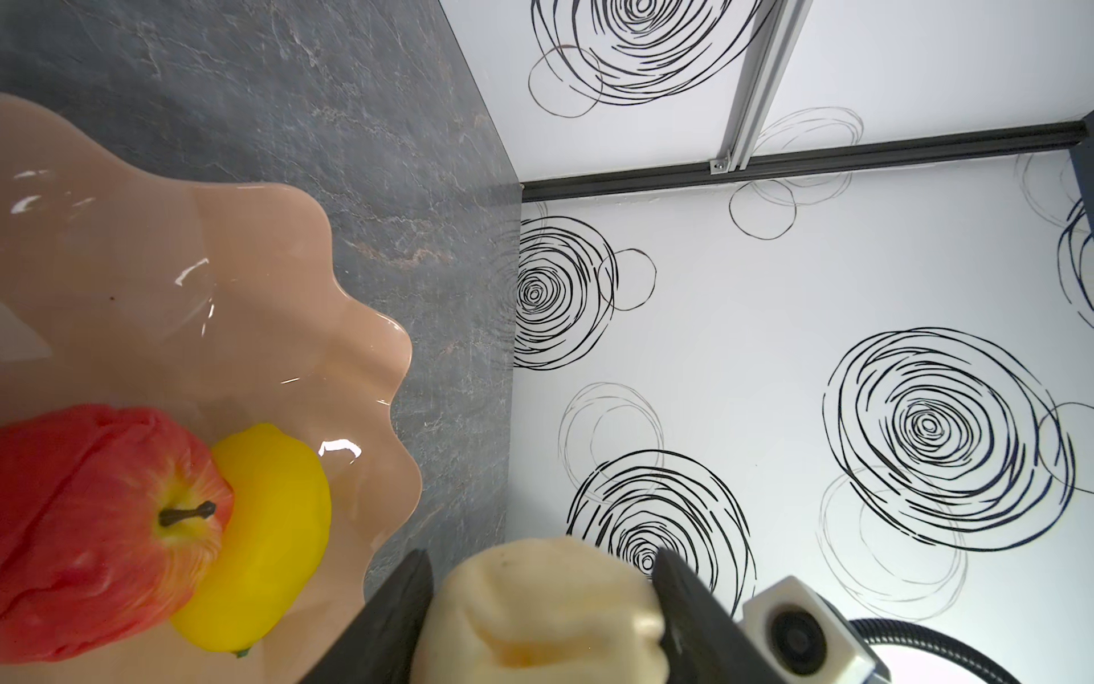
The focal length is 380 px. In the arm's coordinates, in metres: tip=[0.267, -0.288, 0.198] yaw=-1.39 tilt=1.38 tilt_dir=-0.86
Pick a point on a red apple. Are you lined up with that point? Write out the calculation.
Red apple: pixel (115, 495)
Going straight down, the gripper lands at: (540, 569)
Offset right in the image ≈ -0.015 m
Offset up in the image ≈ 0.014 m
Image right, in the arm's axes = (cos(yaw), sin(yaw)) = (cos(-1.39), sin(-1.39)) = (0.180, -0.984)
Image up, in the arm's axes = (-sin(yaw), cos(yaw)) = (0.984, 0.180)
Move = offset right · image right + offset up · image up = -0.015 · (0.180, -0.984) + 0.014 · (0.984, 0.180) = (0.011, 0.017) m
New position = tip + move = (0.267, -0.288) + (0.011, 0.017) = (0.278, -0.271) m
Distance to move = √(0.011² + 0.017²) = 0.02025 m
Lined up (within 0.02 m)? 0.02025 ≥ 0.02, so no
